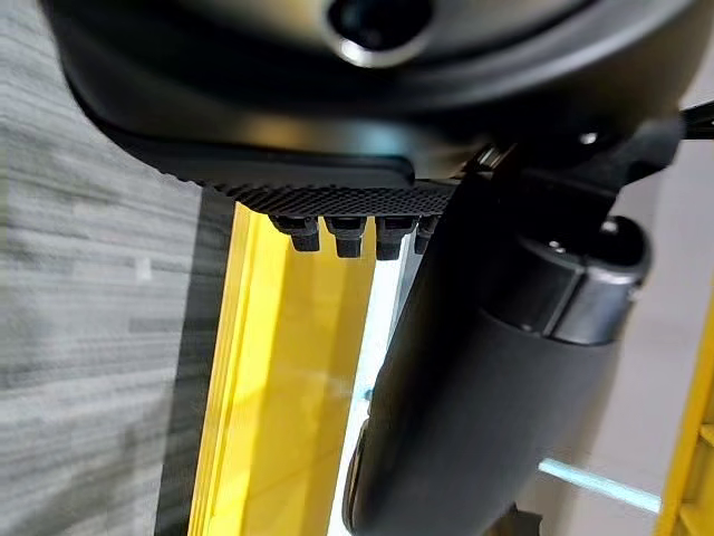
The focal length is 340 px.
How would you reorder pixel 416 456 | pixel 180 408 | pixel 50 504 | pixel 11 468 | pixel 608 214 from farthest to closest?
pixel 180 408 > pixel 50 504 > pixel 11 468 > pixel 416 456 > pixel 608 214

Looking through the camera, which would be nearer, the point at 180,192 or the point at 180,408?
the point at 180,192

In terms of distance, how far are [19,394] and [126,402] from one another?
174mm

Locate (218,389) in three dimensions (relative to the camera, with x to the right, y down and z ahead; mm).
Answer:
(-299, 212, 647)

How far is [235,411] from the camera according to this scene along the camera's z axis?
0.663 m

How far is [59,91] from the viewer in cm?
51.1

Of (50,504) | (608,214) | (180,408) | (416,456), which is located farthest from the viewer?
(180,408)

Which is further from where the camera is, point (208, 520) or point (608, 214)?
point (208, 520)

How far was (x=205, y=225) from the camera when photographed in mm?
750

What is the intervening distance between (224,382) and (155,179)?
16.23 inches

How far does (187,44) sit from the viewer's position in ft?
0.140

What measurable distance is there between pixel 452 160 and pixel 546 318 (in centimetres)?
3.3

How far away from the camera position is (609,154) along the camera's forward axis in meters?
0.055

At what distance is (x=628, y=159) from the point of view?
55 mm

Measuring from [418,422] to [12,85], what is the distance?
2.360ft

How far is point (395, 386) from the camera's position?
0.285ft

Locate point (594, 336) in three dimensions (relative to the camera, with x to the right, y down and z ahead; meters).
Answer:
(0.040, 0.010, 0.061)

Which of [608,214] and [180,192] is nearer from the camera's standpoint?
[608,214]

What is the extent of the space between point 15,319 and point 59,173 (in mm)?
238

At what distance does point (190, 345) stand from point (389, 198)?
820 mm

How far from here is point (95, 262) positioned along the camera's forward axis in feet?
1.941

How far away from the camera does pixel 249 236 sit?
0.632 metres

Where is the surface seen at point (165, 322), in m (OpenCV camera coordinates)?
(-0.440, 0.092, 0.713)
